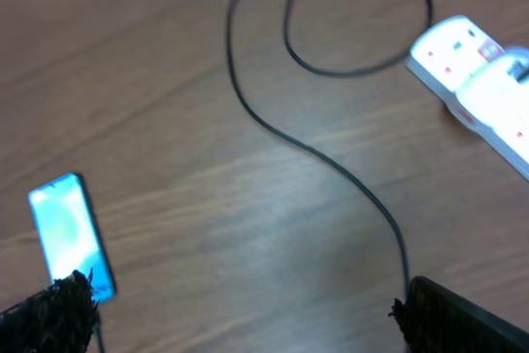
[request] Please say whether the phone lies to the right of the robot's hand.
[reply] No
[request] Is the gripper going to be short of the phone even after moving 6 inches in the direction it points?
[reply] Yes
